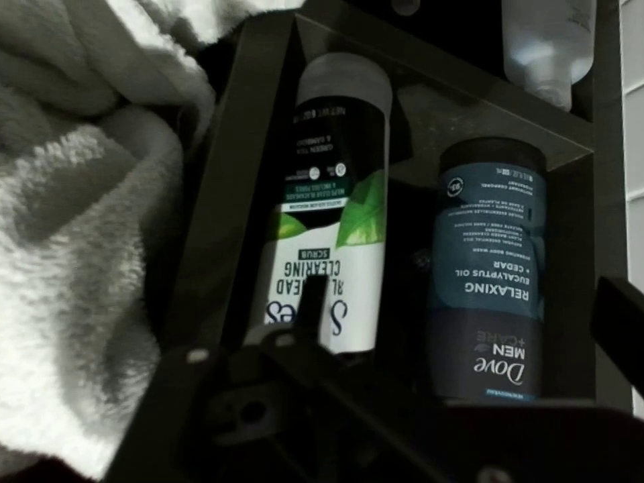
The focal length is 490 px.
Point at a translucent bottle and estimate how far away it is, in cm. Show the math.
Pixel: (549, 25)
Endpoints: (504, 55), (592, 55)
Apparent size = 592 - 504 = 88 px
Physical size ~ 4.9 cm
Depth = focal length * physical size / apparent size = 490 * 4.9 / 88 = 27.3 cm
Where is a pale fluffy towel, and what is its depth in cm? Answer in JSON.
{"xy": [64, 182], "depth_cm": 15.0}
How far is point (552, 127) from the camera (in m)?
0.263
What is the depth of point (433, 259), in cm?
27.9
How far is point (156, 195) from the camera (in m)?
0.170
